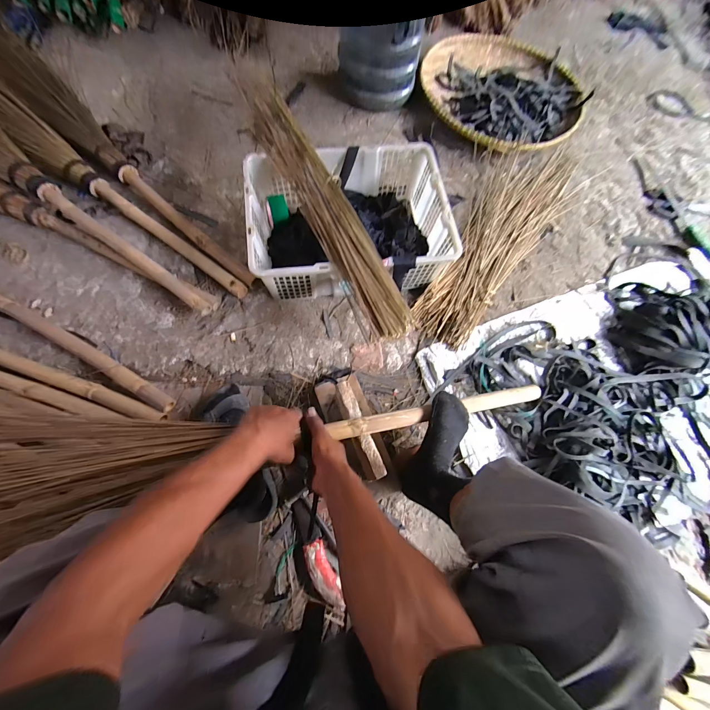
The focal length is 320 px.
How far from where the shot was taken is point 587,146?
99.9 centimetres

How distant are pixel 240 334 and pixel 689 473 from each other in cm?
103.8

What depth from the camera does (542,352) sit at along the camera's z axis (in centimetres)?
75.2

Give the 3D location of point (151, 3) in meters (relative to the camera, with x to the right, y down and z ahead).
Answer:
(-0.731, -1.261, 1.135)

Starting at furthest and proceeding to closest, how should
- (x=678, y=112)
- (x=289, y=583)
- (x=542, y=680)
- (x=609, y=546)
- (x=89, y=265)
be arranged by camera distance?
(x=678, y=112)
(x=89, y=265)
(x=289, y=583)
(x=609, y=546)
(x=542, y=680)

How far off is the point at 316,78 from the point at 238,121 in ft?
0.988

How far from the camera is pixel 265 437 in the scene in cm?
43.8

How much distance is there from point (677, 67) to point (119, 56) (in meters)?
1.972

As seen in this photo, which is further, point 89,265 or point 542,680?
point 89,265

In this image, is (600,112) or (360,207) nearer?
(360,207)

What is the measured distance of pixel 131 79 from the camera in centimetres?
108.9

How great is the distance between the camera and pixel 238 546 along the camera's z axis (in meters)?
0.616

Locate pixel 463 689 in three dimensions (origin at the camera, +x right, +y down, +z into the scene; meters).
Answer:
(0.066, 0.204, 0.193)

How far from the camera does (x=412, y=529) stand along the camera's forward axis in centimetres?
65.1

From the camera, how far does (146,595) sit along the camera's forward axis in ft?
0.843

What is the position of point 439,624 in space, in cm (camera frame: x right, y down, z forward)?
(6.9, 22.0, 25.8)

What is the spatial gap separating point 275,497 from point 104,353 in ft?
1.696

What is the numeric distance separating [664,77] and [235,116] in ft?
4.896

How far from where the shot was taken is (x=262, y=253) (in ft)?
2.416

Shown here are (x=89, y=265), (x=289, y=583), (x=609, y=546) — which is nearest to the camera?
(x=609, y=546)

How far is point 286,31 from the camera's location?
1.152 m

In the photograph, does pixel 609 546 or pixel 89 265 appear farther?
pixel 89 265

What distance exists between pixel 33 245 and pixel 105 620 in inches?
39.81
